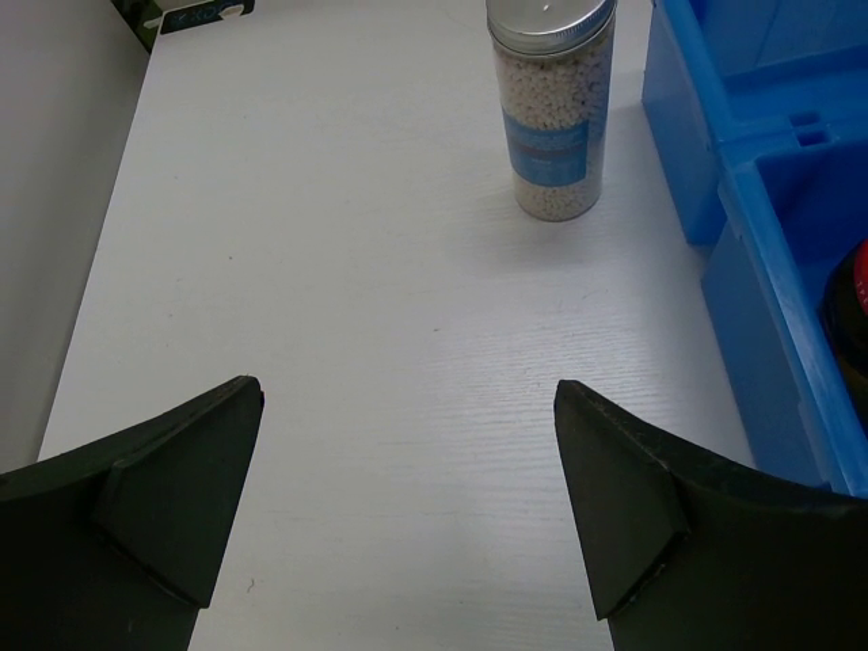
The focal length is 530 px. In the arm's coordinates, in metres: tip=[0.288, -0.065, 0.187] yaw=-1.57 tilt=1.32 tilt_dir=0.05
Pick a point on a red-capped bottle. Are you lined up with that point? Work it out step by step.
Red-capped bottle: at (845, 301)
Going straight down, the gripper lands at: (479, 485)
Gap right in the picture: about 0.147 m
Gap up in the picture: about 0.042 m
Picture right, in the arm's axes = (cos(yaw), sin(yaw)) = (cos(-1.57), sin(-1.57)) = (0.001, -1.000)
Picture up, in the arm's axes = (-sin(yaw), cos(yaw)) = (1.000, 0.001)
Move = gap right * picture right + gap up * picture up = 0.147 * (0.001, -1.000) + 0.042 * (1.000, 0.001) = (0.042, -0.147) m
Goal = tip + move = (0.288, -0.065) + (0.042, -0.147) = (0.330, -0.212) m
Length of the move = sqrt(0.042^2 + (-0.147)^2) = 0.153 m
Lined up (within 0.02 m)? 0.153 >= 0.02, so no
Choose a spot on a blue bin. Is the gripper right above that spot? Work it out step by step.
Blue bin: at (754, 95)
Going straight down, the gripper lands at: (479, 485)
Gap right in the picture: about 0.200 m
Gap up in the picture: about 0.251 m
Picture right, in the arm's axes = (cos(yaw), sin(yaw)) = (cos(-1.57), sin(-1.57)) = (0.001, -1.000)
Picture up, in the arm's axes = (-sin(yaw), cos(yaw)) = (1.000, 0.001)
Move = gap right * picture right + gap up * picture up = 0.200 * (0.001, -1.000) + 0.251 * (1.000, 0.001) = (0.251, -0.200) m
Goal = tip + move = (0.288, -0.065) + (0.251, -0.200) = (0.539, -0.265) m
Length of the move = sqrt(0.251^2 + (-0.200)^2) = 0.321 m
Lined up (within 0.02 m)? 0.321 >= 0.02, so no
